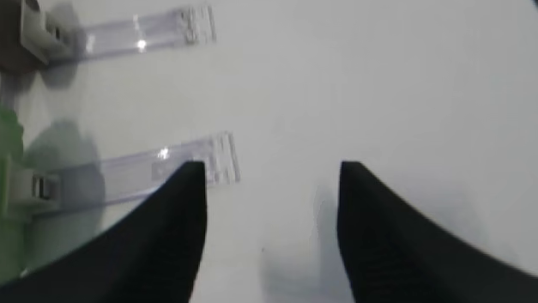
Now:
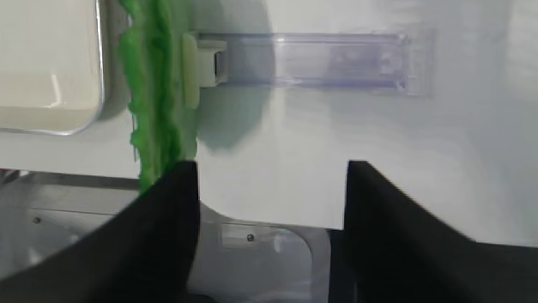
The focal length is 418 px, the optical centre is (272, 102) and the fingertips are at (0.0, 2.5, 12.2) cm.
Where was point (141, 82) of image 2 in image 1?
out of view
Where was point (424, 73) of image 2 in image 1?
[229, 166]
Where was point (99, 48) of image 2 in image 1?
out of view
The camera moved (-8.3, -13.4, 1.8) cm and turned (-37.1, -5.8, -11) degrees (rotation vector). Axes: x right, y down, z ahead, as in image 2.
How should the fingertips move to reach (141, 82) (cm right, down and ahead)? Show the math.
In image 1: out of view, so can't triangulate
Estimated depth ≈ 16.6 cm
Right of the camera = (x − centre x) × depth / focal length = (141 − 272) × 16.6 / 418 = -5.2 cm
Down from the camera = (y − centre y) × depth / focal length = (82 − 102) × 16.6 / 418 = -0.8 cm
Offset = (right, down, depth) − fingertips = (-5.2, -0.8, 16.6) − (0.0, 2.5, 12.2) = (-5.2, -3.3, 4.4) cm
Is that point where the fingertips would close? no
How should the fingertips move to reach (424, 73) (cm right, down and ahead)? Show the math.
In image 1: (229, 166)
Lens distortion: small
Corrected for the turn = (229, 166) rotated by (37.1, 5.8, 11) degrees = (286, -129)
Shift in y = -129 − 73 = -202 px
Pixels from centre = -129 − 102 = -231 px
Depth = (focal length × move down − pixels from centre × move ahead) / shift = (418 × (-13.4) − (-231) × 1.8) / (-202) = (-5601.2 − (-415.8)) / (-202) = -5185.4 / (-202) = 25.7 cm
Right of the camera = (x − centre x) × depth / focal length = (424 − 272) × 25.7 / 418 = 9.3 cm
Down from the camera = (y − centre y) × depth / focal length = (73 − 102) × 25.7 / 418 = -1.8 cm
Offset = (right, down, depth) − fingertips = (9.3, -1.8, 25.7) − (0.0, 2.5, 12.2) = (9.3, -4.3, 13.5) cm
Is that point where the fingertips would close? no
